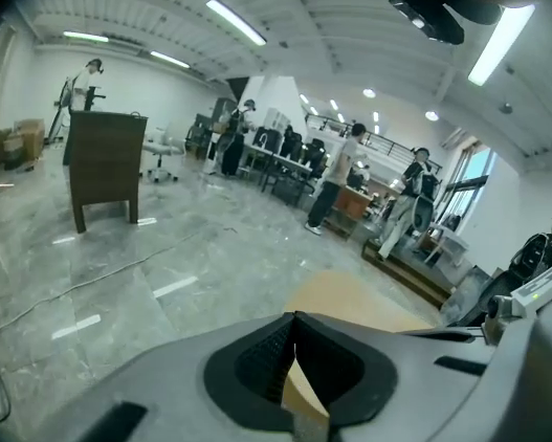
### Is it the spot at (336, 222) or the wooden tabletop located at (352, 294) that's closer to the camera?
the wooden tabletop located at (352, 294)

